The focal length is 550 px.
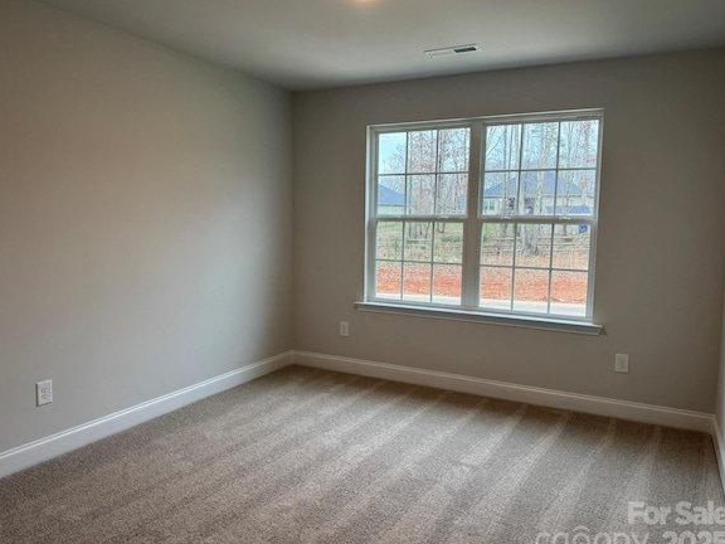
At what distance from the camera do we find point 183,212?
366cm

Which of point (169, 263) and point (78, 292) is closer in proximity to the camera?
point (78, 292)

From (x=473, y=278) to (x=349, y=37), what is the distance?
196 cm

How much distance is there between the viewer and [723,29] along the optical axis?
2.98m

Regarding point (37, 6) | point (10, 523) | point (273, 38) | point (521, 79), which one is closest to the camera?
point (10, 523)

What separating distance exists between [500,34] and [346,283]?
89.3 inches

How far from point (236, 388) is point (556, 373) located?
2.35 meters

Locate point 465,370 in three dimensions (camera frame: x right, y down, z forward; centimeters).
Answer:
(78, 76, 419)

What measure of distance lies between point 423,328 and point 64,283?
100 inches

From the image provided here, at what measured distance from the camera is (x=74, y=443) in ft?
9.99

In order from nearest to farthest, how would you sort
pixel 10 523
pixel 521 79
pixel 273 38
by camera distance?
pixel 10 523 → pixel 273 38 → pixel 521 79

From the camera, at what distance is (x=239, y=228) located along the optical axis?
164 inches

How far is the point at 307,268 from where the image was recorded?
4.78 meters

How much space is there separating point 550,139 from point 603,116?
36cm

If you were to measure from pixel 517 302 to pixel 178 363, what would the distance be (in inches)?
96.8

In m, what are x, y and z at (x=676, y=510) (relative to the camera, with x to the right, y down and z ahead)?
(1.43, 1.08, 2.51)

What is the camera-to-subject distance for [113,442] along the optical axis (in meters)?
3.14

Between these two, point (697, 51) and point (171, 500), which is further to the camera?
point (697, 51)

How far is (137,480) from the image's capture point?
270 cm

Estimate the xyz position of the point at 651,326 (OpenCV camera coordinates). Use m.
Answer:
(1.87, 0.35, 3.56)

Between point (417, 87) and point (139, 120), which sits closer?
point (139, 120)

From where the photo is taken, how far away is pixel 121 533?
88.4 inches

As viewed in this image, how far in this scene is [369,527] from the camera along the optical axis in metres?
2.33
